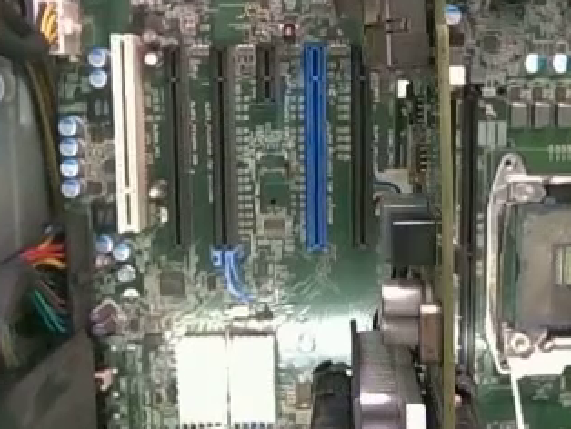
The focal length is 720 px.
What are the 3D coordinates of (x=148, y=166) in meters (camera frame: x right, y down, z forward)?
(-0.061, -0.022, 0.328)

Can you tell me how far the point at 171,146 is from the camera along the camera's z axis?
325 millimetres

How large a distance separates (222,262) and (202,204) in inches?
1.09

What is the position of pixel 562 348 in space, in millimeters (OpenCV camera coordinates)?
(127, 61, 320)

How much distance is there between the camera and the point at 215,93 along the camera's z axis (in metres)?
0.319

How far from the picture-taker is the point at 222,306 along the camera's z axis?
0.336 metres

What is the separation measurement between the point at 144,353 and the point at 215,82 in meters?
0.129

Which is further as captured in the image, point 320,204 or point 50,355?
point 320,204

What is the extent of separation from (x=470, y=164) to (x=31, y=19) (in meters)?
0.203

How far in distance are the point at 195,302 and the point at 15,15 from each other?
0.144m

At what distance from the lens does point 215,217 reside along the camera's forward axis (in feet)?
1.071

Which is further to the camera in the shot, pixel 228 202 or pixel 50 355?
pixel 228 202

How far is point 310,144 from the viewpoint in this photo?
1.041 ft

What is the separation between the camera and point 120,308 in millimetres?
341

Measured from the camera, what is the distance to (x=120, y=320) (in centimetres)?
34.2

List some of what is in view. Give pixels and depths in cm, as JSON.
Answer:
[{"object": "motherboard", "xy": [264, 144], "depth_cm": 32.2}]

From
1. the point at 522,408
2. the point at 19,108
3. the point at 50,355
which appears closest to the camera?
the point at 50,355

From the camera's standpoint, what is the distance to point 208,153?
324mm
